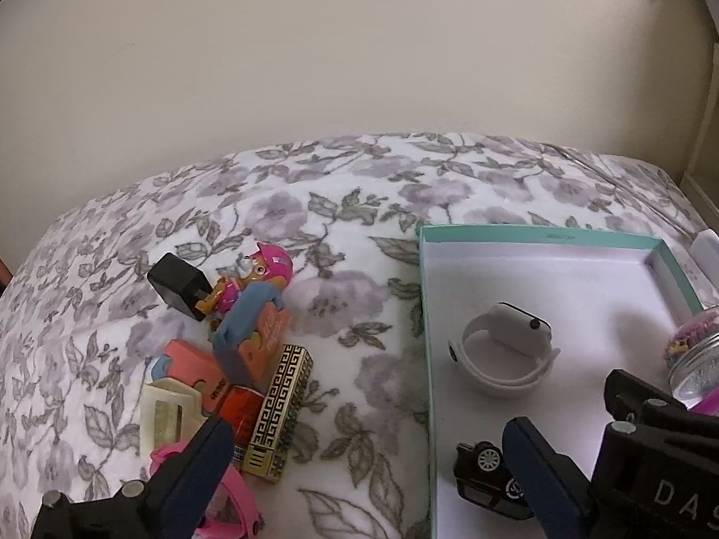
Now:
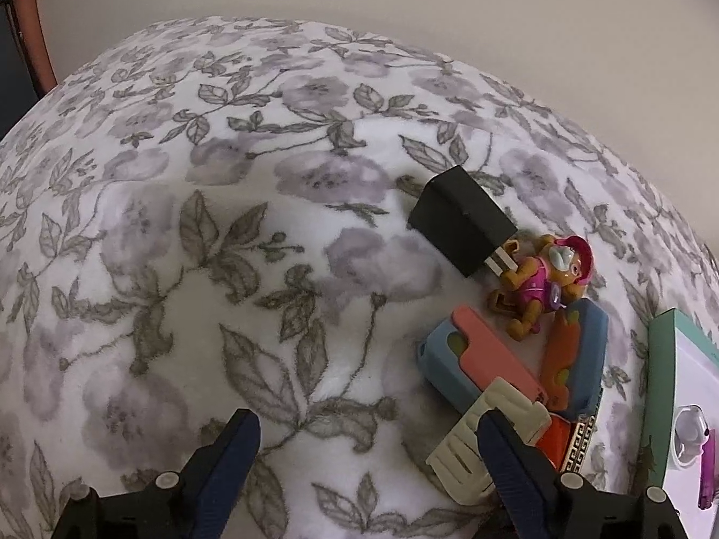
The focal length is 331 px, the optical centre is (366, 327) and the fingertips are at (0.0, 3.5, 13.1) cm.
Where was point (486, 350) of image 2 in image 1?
[179, 362]
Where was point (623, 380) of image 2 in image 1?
[378, 331]
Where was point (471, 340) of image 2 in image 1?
[173, 360]
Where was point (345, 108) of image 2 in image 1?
[148, 244]
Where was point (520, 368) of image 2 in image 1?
[205, 363]
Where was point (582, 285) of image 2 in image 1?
[273, 277]
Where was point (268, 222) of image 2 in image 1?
[99, 341]
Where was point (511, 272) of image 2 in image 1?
[199, 302]
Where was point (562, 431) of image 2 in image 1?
[241, 397]
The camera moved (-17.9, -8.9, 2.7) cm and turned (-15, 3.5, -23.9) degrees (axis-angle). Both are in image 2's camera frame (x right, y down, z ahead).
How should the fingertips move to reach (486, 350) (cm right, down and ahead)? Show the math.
Same point in image 1: (179, 362)
Lens distortion: too large to triangulate
Depth by eye ≈ 15.2 cm
Right of the camera ≈ 5.8 cm
Down from the camera ≈ 1.1 cm
From the fingertips = (right, down, depth) - fingertips = (5.8, 1.1, 15.2) - (0.0, 3.5, 13.1) = (5.8, -2.4, 2.1) cm
Between the fingers? no
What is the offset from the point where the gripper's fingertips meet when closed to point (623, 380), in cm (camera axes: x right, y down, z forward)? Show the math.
Same point in image 1: (378, 331)
Lens distortion: too large to triangulate
Depth by eye ≈ 18.0 cm
Right of the camera ≈ 18.3 cm
Down from the camera ≈ 3.8 cm
From the fingertips = (right, down, depth) - fingertips = (18.3, 3.8, 18.0) - (0.0, 3.5, 13.1) = (18.3, 0.3, 4.9) cm
Between the fingers? no
